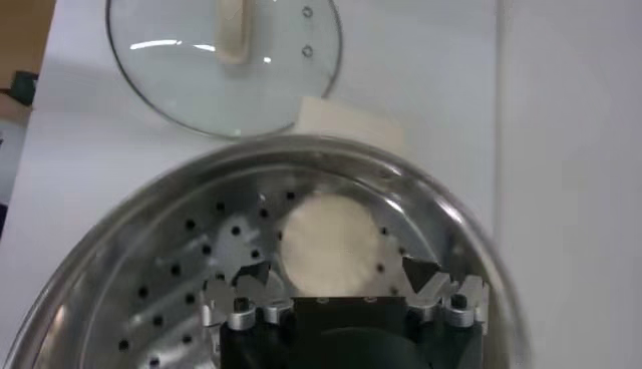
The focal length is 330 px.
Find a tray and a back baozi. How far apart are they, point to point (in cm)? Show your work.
Tray: pixel (192, 271), depth: about 24.0 cm
Back baozi: pixel (326, 241), depth: about 24.2 cm
Gap across the image: about 10.0 cm
Depth gap = 24.2 - 24.0 = 0.2 cm
Total distance = sqrt(gap across the image^2 + depth gap^2) = sqrt(10.0^2 + 0.2^2) = 10.0 cm
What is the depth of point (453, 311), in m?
0.147
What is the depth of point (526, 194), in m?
0.435
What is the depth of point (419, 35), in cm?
45.9
